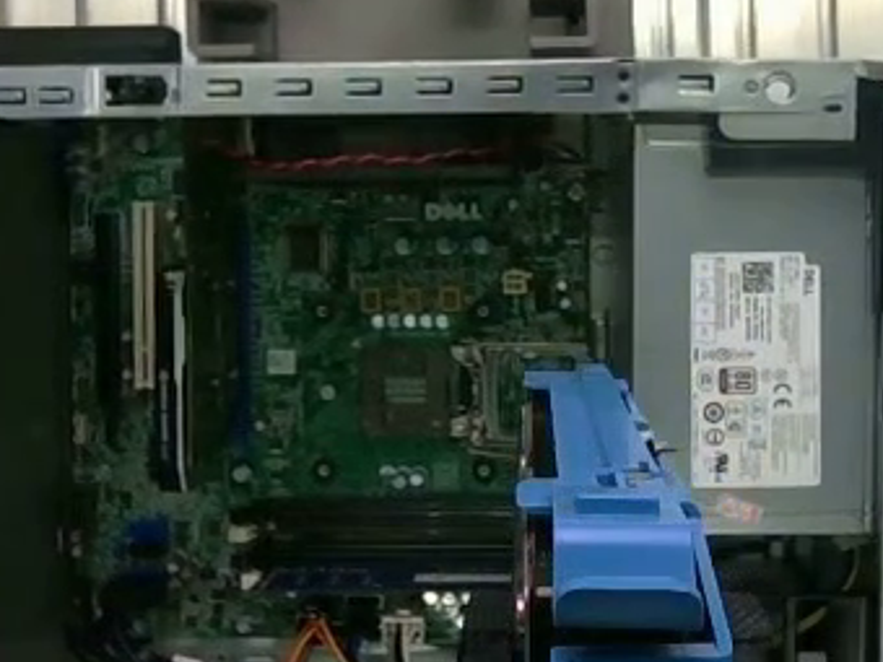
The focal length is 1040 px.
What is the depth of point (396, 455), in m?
0.480
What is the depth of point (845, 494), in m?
0.340
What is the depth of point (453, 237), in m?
0.477
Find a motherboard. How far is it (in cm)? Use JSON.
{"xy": [312, 331], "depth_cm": 48.0}
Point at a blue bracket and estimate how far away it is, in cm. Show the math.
Position in the image: (640, 629)
Edges: (555, 619), (721, 603)
Size in pixels = √((721 - 555)² + (619 - 603)²) = 167 px
True size ≈ 2.1 cm
Distance = focal length · true size / size in pixels = 1040 · 2.1 / 167 = 13.1 cm
